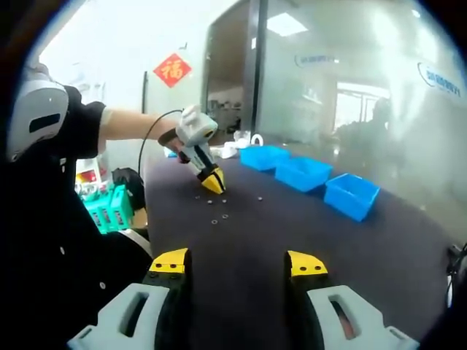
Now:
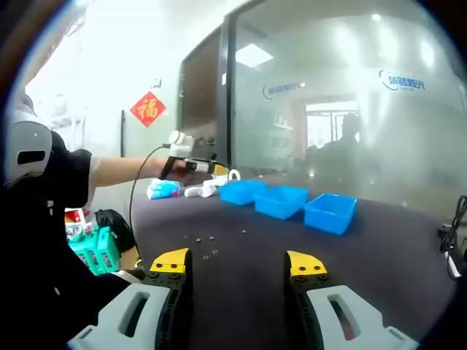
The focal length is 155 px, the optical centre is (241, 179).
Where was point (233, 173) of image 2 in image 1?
[256, 137]
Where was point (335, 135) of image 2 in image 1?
[364, 117]
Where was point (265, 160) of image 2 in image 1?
[290, 130]
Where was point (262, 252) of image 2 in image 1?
[275, 224]
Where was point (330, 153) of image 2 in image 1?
[357, 135]
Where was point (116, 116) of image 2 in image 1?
[138, 77]
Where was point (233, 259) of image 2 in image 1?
[244, 228]
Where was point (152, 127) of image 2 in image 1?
[176, 88]
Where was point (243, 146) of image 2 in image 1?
[269, 113]
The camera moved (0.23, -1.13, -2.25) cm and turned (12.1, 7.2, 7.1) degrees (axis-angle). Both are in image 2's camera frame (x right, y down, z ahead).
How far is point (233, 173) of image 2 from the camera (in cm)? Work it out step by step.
Match in image 1: (256, 137)
Lens distortion: small
Without the rotation = (256, 137) rotated by (-12.1, -7.2, -7.1) degrees = (233, 170)
Parallax in y = 170 - 173 = -3 px, too small to triangulate
Depth ≈ 102.0 cm
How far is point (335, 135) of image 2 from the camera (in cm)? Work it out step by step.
Match in image 1: (364, 117)
Lens distortion: too large to triangulate
Depth ≈ 55.3 cm
